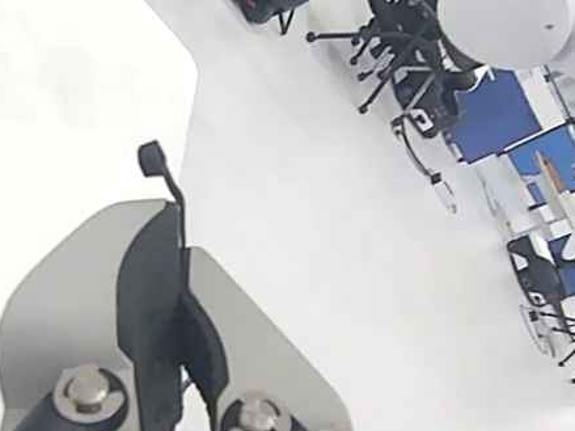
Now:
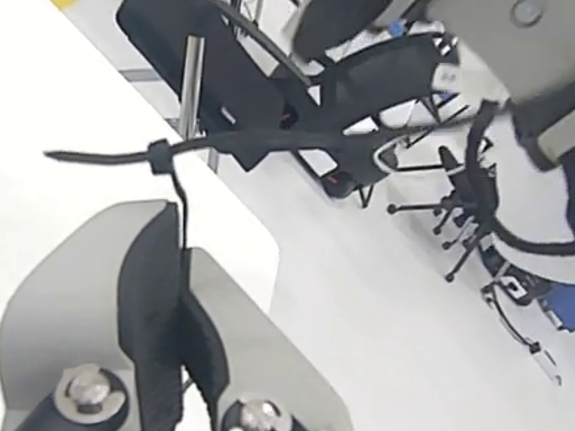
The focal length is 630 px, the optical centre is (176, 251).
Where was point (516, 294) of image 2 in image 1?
[423, 126]
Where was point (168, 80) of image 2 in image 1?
out of view
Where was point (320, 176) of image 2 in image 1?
out of view
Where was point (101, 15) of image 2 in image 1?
out of view
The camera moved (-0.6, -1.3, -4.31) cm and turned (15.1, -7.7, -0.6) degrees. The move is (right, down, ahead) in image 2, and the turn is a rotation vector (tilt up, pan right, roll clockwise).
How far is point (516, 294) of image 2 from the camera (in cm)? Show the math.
Same point in image 1: (423, 126)
Lens distortion: small
With the camera's turn undone = (423, 126) rotated by (-15.1, 7.7, 0.6) degrees = (522, 295)
Shift in x = 522 - 516 = 6 px, too small to triangulate
Depth by eye ≈ 410.9 cm
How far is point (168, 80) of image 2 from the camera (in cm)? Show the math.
Same point in image 1: out of view, so can't triangulate
Depth by eye ≈ 126.5 cm
